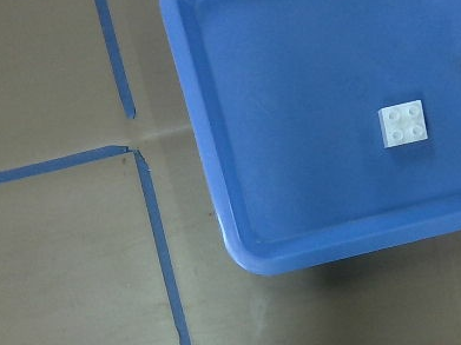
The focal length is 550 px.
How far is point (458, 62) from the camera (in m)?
0.458
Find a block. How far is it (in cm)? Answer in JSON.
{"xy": [403, 125], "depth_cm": 44.7}
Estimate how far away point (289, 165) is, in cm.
47.4
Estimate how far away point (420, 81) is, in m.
0.461
